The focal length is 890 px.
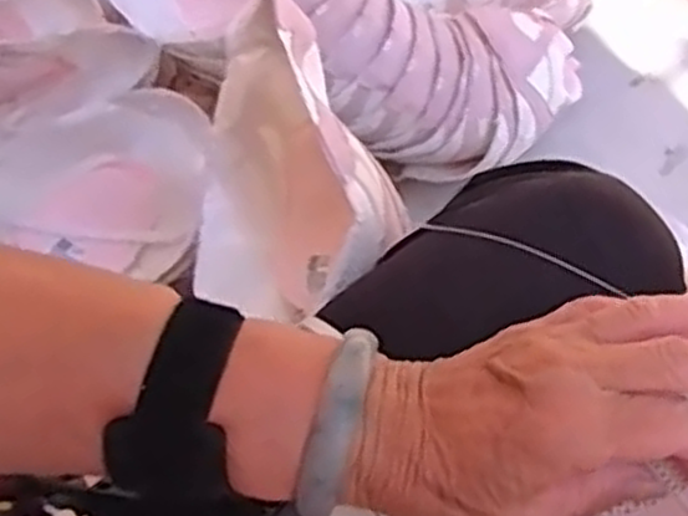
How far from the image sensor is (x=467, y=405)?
0.960 feet

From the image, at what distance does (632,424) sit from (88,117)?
0.580 meters

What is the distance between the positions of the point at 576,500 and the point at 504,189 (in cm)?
16.5

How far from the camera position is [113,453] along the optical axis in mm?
304

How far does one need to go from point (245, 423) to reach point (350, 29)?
494mm

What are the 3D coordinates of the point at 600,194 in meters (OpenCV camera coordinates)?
(0.117, -0.029, 0.393)

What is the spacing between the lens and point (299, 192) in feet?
1.817

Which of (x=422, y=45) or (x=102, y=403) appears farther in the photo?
(x=422, y=45)

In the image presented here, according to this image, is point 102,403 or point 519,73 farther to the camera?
point 519,73

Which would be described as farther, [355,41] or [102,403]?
[355,41]

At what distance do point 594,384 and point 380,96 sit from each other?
0.511 meters

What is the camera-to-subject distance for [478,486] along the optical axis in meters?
0.286

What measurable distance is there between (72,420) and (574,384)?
15.5cm

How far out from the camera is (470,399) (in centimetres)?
29.4

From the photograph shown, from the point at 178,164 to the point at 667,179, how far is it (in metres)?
0.450

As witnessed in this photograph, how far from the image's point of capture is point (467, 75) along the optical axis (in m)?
0.772

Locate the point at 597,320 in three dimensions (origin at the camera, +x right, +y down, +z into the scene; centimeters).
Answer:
(9.0, 2.2, 30.8)

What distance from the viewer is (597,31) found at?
892 mm

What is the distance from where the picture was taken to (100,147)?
30.20 inches

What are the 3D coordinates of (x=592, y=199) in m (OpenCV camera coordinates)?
(0.113, -0.027, 0.391)

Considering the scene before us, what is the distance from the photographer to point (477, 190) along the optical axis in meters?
0.434
